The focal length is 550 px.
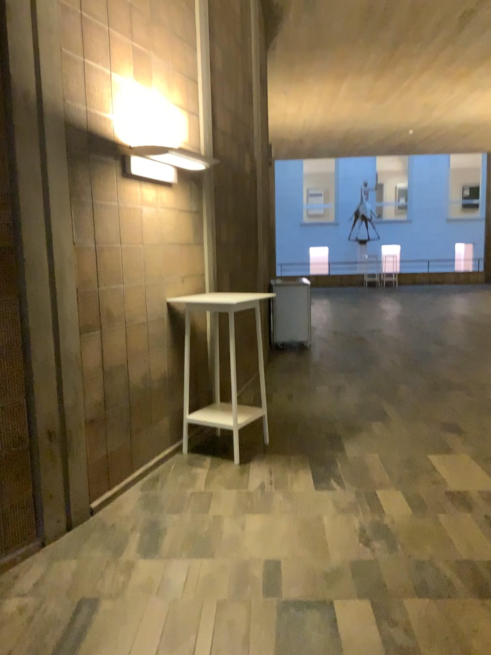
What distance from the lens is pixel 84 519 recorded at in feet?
10.1

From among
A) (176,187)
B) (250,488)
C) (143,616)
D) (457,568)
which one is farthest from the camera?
(176,187)

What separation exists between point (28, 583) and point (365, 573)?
1549mm

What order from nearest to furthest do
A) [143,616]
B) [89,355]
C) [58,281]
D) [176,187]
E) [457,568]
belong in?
[143,616] < [457,568] < [58,281] < [89,355] < [176,187]

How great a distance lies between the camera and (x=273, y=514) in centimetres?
308

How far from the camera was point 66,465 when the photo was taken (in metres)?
2.98

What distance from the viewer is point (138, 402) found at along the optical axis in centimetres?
364

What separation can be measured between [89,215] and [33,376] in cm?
97

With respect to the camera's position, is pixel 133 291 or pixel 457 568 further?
pixel 133 291

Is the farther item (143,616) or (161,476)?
(161,476)

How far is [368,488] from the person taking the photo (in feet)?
11.0

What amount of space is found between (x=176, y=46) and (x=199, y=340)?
2219mm

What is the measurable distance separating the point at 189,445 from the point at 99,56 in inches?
107

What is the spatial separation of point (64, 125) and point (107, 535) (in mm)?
2176

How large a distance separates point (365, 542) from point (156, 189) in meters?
2.55

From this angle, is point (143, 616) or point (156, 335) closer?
point (143, 616)

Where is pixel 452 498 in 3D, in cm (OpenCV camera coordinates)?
(122, 105, 320)

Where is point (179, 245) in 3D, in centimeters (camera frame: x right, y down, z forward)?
(-49, -56, 411)

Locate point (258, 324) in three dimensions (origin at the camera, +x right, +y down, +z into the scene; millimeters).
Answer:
(110, 37, 4348)

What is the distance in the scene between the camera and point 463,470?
141 inches

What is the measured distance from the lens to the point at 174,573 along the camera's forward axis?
2.56 m

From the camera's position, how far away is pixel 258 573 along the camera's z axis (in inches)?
100

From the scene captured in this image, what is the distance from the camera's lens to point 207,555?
8.85 feet
